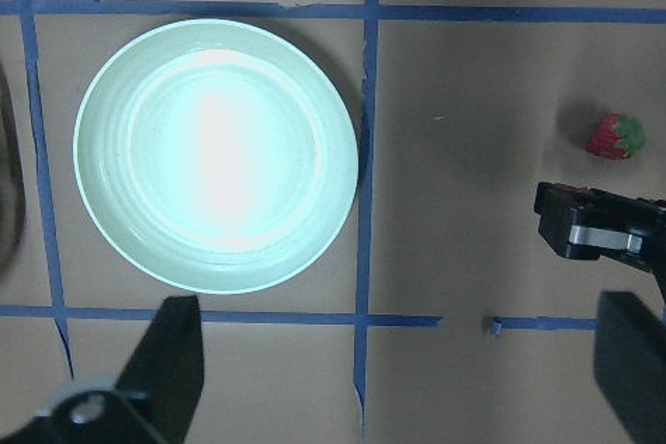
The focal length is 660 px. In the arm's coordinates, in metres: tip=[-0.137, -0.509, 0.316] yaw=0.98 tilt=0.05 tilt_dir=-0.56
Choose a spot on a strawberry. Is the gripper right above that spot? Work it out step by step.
Strawberry: at (617, 138)
Where the gripper would land: (375, 96)
Offset right in the picture ≈ 0.161 m
Offset up in the picture ≈ -0.027 m
Picture right, in the arm's axes = (cos(yaw), sin(yaw)) = (cos(0.98), sin(0.98)) = (0.557, 0.830)
Picture up, in the arm's axes = (-sin(yaw), cos(yaw)) = (-0.830, 0.557)
Move = offset right × picture right + offset up × picture up = 0.161 × (0.557, 0.830) + (-0.027) × (-0.830, 0.557) = (0.112, 0.119) m
New position = tip + move = (-0.137, -0.509) + (0.112, 0.119) = (-0.025, -0.390) m
Length of the move = √(0.112² + 0.119²) = 0.163 m
Lined up (within 0.02 m)? 0.163 ≥ 0.02, so no
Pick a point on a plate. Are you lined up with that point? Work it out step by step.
Plate: at (215, 145)
Where the gripper would land: (375, 96)
Offset right in the picture ≈ -0.114 m
Offset up in the picture ≈ -0.033 m
Picture right, in the arm's axes = (cos(yaw), sin(yaw)) = (cos(0.98), sin(0.98)) = (0.557, 0.830)
Picture up, in the arm's axes = (-sin(yaw), cos(yaw)) = (-0.830, 0.557)
Move = offset right × picture right + offset up × picture up = -0.114 × (0.557, 0.830) + (-0.033) × (-0.830, 0.557) = (-0.036, -0.113) m
New position = tip + move = (-0.137, -0.509) + (-0.036, -0.113) = (-0.173, -0.622) m
Length of the move = √((-0.036)² + (-0.113)²) = 0.119 m
Lined up (within 0.02 m)? 0.119 ≥ 0.02, so no
